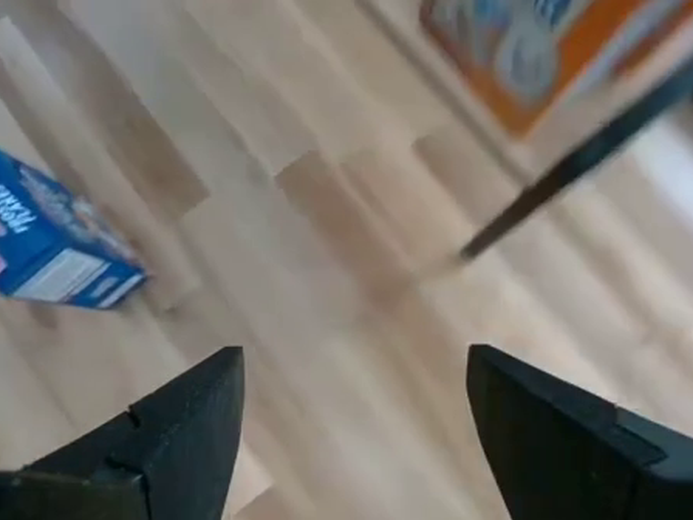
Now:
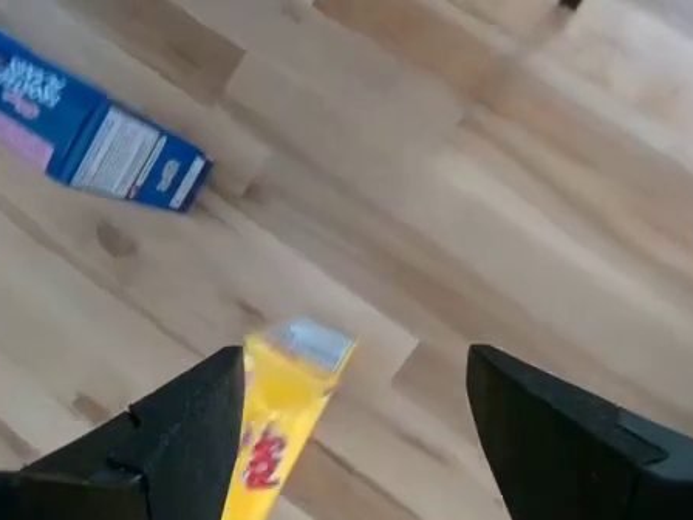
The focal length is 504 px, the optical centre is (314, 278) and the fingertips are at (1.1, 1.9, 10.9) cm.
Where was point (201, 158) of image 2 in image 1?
[140, 274]
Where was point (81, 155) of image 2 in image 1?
[27, 277]
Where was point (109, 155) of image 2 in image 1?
[53, 277]
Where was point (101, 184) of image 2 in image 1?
[38, 296]
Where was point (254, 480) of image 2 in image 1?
out of view
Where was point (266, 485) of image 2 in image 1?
out of view
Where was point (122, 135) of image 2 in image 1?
[70, 264]
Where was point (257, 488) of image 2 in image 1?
out of view
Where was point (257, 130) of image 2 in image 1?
[196, 263]
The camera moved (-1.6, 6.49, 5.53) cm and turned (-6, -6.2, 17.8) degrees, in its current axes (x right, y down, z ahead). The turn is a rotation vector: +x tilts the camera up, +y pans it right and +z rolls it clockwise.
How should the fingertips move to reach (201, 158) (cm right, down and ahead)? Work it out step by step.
In image 1: (140, 274)
Lens distortion: small
Without the rotation = (140, 274) rotated by (6, 6.2, -17.8) degrees = (197, 266)
Shift in y = 266 - 158 = 108 px
Pixels from centre = 266 - 278 = -12 px
Depth = (focal length · move down - pixels from centre · move ahead) / shift = (504 · 6.49 - (-12) · 5.53) / 108 = (3270.96 - (-66.36)) / 108 = 3337.32 / 108 = 30.9 cm
Right of the camera = (x - centre x) · depth / focal length = (201 - 314) · 30.9 / 504 = -6.9 cm
Down from the camera = (y - centre y) · depth / focal length = (158 - 278) · 30.9 / 504 = -7.4 cm
Offset = (right, down, depth) - fingertips = (-6.9, -7.4, 30.9) - (1.1, 1.9, 10.9) = (-8.0, -9.3, 20.0) cm
Is that point where the fingertips would close? no
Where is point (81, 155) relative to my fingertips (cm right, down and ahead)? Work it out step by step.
In image 1: (27, 277)
Lens distortion: small
Without the rotation = (27, 277) rotated by (6, 6.2, -17.8) degrees = (100, 301)
Shift in y = 301 - 155 = 146 px
Pixels from centre = 301 - 278 = 23 px
Depth = (focal length · move down - pixels from centre · move ahead) / shift = (504 · 6.49 - 23 · 5.53) / 146 = (3270.96 - 127.19) / 146 = 3143.77 / 146 = 21.5 cm
Right of the camera ≈ -10.1 cm
Down from the camera ≈ -5.3 cm
Offset = (right, down, depth) - fingertips = (-10.1, -5.3, 21.5) - (1.1, 1.9, 10.9) = (-11.2, -7.2, 10.6) cm
Is that point where the fingertips would close? no
